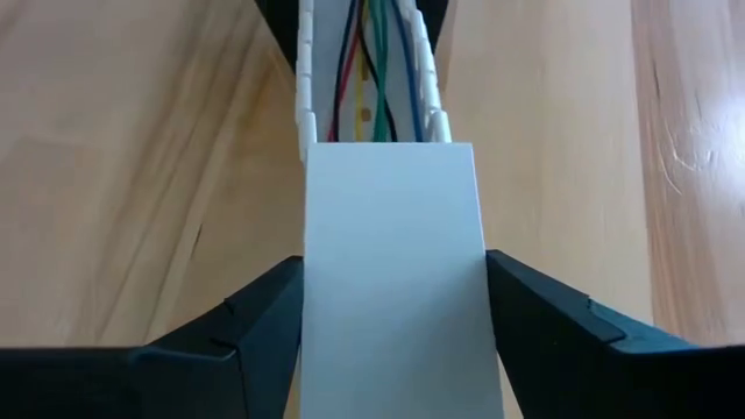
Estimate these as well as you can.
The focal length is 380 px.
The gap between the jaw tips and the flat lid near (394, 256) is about 1.4 cm.
